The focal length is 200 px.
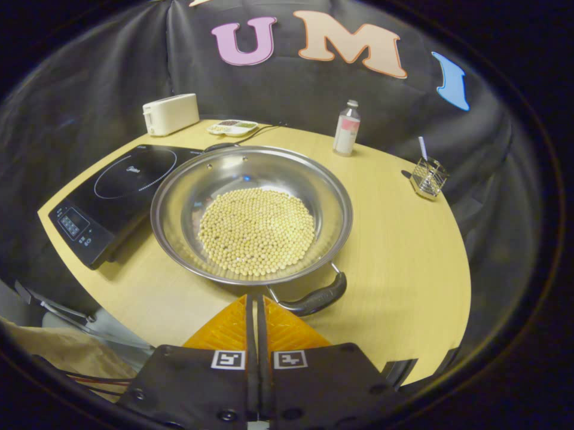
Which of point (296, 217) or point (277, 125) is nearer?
point (296, 217)

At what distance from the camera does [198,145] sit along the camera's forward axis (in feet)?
1.62

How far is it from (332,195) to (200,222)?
7.82 inches

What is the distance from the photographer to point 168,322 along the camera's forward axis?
0.16m

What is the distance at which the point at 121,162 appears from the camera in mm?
301

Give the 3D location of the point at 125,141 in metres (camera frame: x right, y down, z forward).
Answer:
(-0.661, -0.373, 0.540)

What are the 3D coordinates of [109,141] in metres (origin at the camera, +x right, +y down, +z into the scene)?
(-0.681, -0.354, 0.462)

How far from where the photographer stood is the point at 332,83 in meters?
0.51

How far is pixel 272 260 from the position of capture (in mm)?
236

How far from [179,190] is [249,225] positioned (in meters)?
0.12

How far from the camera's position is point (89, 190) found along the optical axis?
8.59 inches

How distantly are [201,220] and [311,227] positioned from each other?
16.2 centimetres

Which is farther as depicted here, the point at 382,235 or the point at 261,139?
the point at 261,139

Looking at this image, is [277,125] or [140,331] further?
[277,125]

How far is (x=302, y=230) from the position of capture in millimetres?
274

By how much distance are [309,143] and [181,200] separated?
0.48 metres

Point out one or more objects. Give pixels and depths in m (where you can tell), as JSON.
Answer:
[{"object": "white toaster", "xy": [170, 113], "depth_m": 0.493}, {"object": "bottle", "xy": [345, 128], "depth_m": 0.480}, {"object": "small divided dish", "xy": [232, 126], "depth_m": 0.599}, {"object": "black induction cooktop", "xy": [118, 190], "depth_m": 0.234}, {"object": "glass holder", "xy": [429, 178]}]

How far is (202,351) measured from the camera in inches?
2.30
